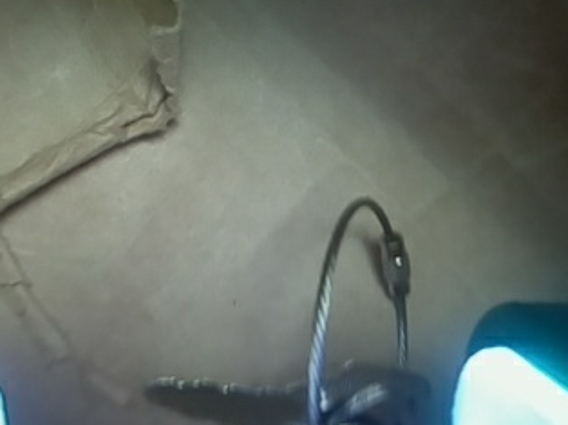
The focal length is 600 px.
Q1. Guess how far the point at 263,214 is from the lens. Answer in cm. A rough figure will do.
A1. The scene depth at the point at 263,214 is 11 cm.

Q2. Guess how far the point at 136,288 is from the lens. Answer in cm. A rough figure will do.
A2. The scene depth at the point at 136,288 is 11 cm.

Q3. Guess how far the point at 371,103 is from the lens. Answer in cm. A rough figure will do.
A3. The scene depth at the point at 371,103 is 12 cm.

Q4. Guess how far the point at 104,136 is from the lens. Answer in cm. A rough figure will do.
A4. The scene depth at the point at 104,136 is 11 cm.

